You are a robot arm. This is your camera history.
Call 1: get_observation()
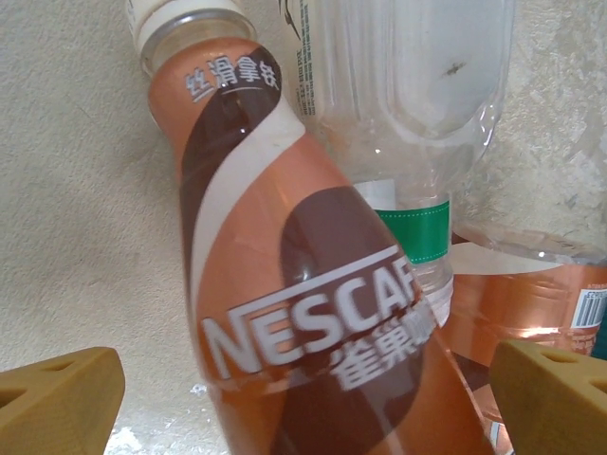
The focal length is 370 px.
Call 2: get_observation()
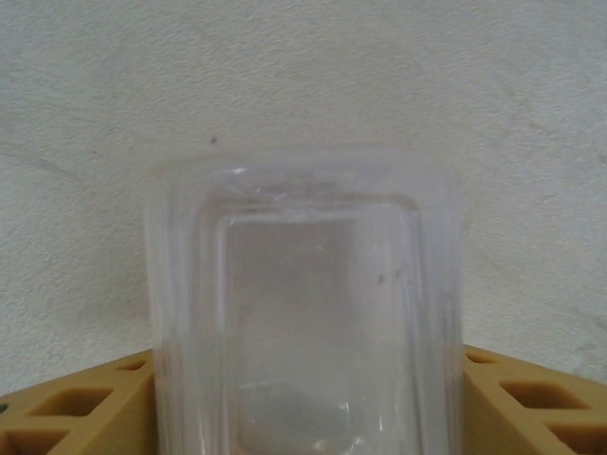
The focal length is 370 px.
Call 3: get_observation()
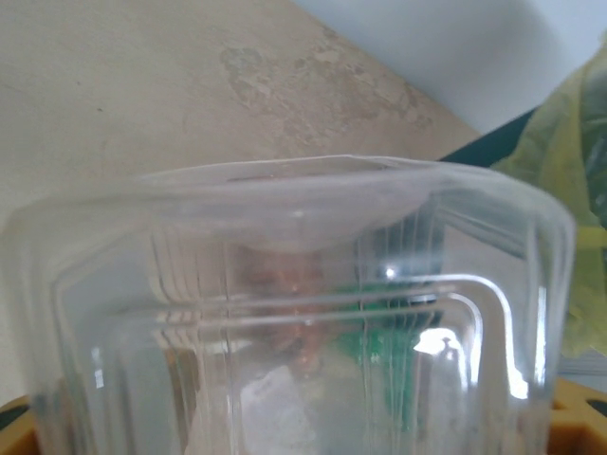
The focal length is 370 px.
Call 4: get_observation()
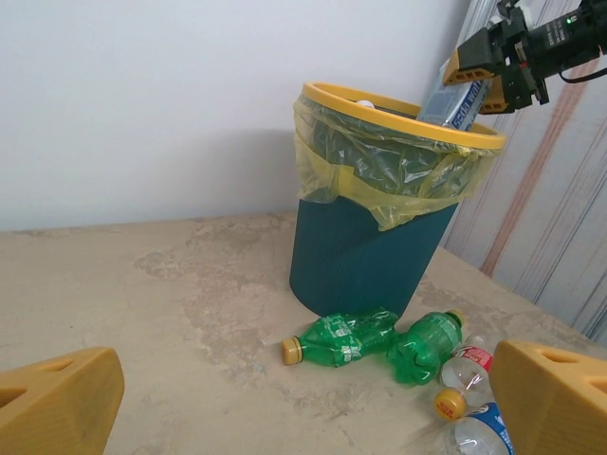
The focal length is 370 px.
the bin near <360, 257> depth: 483 mm
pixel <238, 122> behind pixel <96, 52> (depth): 169 mm
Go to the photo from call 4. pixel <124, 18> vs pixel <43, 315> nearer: pixel <43, 315>
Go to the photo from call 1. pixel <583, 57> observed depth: 214 mm
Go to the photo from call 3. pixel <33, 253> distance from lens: 248 mm
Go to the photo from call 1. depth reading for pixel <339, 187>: 83 mm
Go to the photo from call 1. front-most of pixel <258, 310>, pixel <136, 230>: pixel <258, 310>
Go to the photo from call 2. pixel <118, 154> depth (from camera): 106 mm
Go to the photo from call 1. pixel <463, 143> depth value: 106 mm
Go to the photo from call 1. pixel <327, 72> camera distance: 97 mm
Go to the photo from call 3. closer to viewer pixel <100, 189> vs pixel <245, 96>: pixel <100, 189>
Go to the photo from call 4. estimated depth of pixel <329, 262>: 508 mm
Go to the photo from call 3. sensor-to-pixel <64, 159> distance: 273 mm
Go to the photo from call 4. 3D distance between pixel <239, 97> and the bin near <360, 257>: 418 mm
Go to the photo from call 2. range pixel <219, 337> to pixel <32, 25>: 102 mm
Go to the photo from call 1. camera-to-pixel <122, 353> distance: 122 mm
